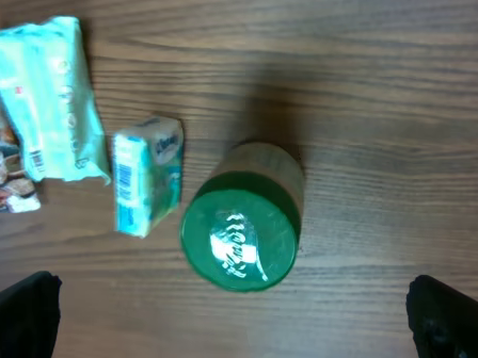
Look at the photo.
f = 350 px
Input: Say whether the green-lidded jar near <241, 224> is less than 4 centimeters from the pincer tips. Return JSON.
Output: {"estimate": false}
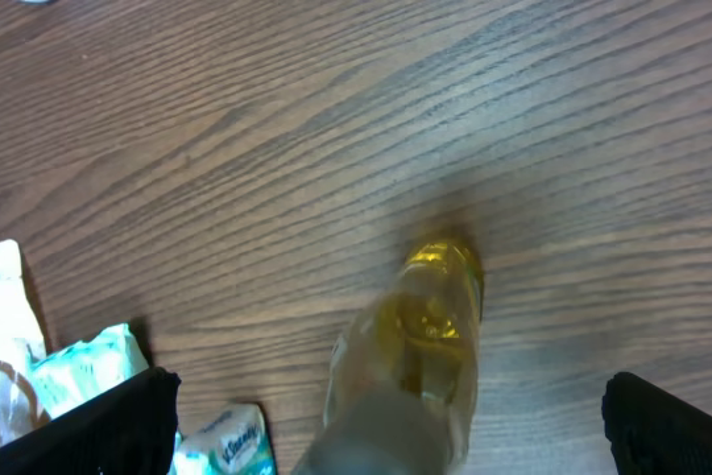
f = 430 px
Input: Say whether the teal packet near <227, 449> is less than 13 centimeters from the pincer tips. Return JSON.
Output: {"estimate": false}
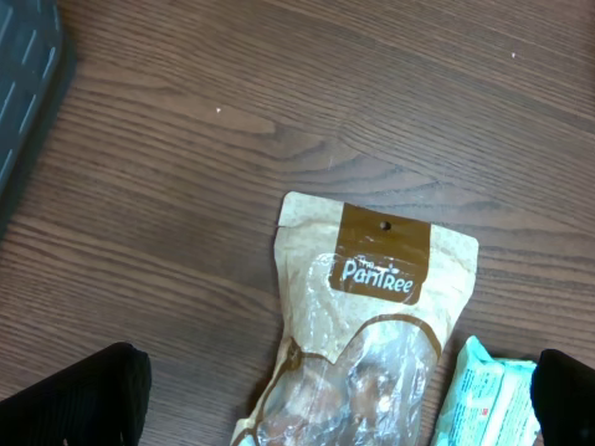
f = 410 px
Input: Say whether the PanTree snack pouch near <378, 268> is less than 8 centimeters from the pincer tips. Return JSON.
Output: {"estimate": false}
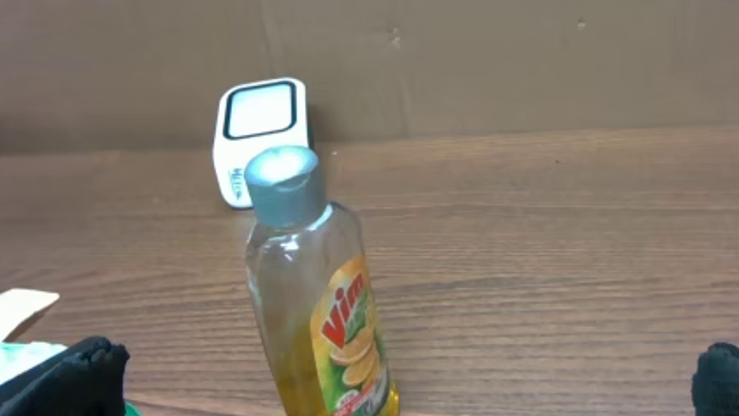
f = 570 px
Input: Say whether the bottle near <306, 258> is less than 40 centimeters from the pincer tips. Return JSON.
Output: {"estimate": true}
